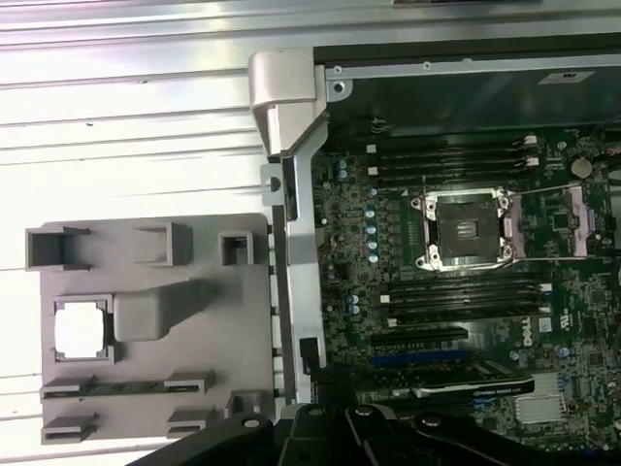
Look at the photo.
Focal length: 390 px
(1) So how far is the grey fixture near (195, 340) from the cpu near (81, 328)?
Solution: 4.0 in.
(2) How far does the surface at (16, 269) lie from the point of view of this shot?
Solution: 14.4 in.
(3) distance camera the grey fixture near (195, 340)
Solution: 14.2 in.
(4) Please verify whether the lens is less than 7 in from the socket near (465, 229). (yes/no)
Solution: No.
